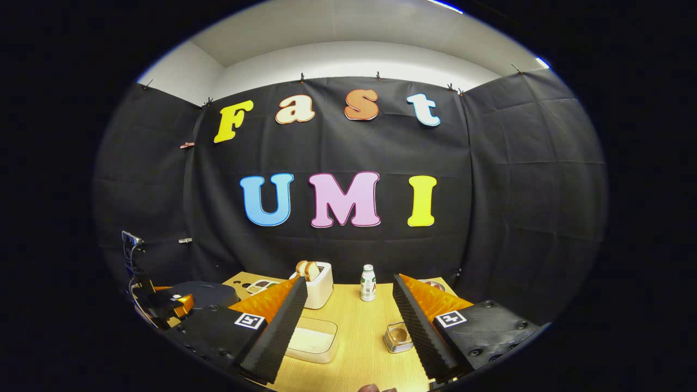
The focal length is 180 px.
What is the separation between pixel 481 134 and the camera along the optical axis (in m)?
0.84

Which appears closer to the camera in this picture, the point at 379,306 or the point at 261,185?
the point at 379,306

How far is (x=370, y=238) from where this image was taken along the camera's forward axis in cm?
90.5

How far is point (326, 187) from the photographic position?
35.49 inches

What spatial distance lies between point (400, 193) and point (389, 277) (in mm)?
546

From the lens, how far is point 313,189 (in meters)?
0.90

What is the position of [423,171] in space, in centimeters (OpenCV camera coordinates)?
(41.2, -17.9, 91.8)

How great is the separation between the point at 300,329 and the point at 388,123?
1.20m

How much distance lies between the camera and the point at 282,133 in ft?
2.91

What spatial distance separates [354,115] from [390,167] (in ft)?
1.34

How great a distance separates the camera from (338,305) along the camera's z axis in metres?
0.61

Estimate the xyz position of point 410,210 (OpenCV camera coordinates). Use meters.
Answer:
(0.329, 0.065, 0.912)

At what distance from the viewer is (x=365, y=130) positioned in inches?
36.01

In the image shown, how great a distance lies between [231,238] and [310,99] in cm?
105.9

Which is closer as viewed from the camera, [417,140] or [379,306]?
[379,306]

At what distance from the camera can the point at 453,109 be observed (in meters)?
0.94

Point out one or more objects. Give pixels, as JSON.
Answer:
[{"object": "table", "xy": [359, 348]}, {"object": "clear rice box", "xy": [311, 340]}, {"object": "wire holder", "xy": [398, 337]}]

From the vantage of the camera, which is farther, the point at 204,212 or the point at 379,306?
the point at 204,212
